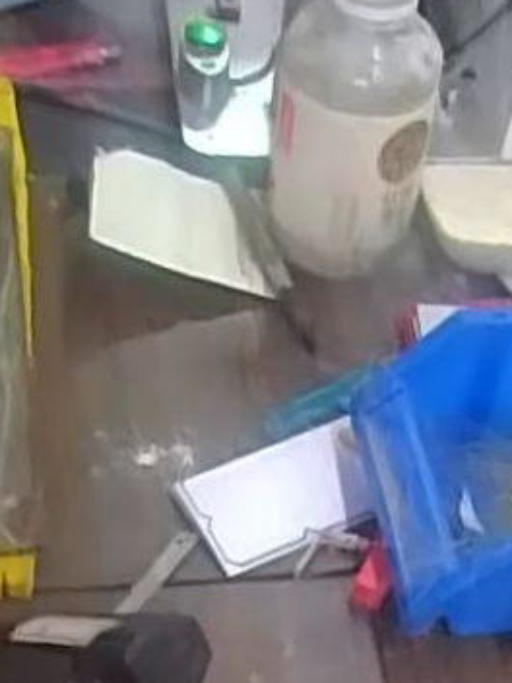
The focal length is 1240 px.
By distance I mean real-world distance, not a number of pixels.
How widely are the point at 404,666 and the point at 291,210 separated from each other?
9.80 inches

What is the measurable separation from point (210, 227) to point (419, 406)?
17.7 centimetres

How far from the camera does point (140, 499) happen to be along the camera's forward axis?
0.542 metres

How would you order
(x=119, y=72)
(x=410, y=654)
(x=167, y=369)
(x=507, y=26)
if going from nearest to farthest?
(x=410, y=654)
(x=167, y=369)
(x=507, y=26)
(x=119, y=72)

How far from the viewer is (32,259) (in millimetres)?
642

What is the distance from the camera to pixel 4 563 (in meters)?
0.492

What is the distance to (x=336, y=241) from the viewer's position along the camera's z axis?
2.095ft

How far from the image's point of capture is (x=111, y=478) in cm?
55.3

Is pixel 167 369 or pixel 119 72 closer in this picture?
pixel 167 369

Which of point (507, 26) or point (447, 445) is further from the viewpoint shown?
point (507, 26)

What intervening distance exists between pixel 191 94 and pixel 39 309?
164 mm

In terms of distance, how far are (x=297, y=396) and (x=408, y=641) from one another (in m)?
0.131

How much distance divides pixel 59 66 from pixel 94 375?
258 mm

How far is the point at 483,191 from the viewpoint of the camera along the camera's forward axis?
28.18 inches

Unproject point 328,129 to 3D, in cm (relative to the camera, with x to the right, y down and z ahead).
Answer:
(3.5, -9.8, 59.2)

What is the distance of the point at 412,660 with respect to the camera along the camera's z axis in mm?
505

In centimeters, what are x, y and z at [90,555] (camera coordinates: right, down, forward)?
(-6.8, 8.9, 51.4)

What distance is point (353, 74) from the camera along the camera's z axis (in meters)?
0.592

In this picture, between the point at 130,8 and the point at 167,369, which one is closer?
the point at 167,369

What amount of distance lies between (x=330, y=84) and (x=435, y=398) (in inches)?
6.86

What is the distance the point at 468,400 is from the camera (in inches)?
21.05

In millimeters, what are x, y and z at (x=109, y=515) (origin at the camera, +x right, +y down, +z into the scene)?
(-63, 75, 535)

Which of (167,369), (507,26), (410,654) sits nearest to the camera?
(410,654)
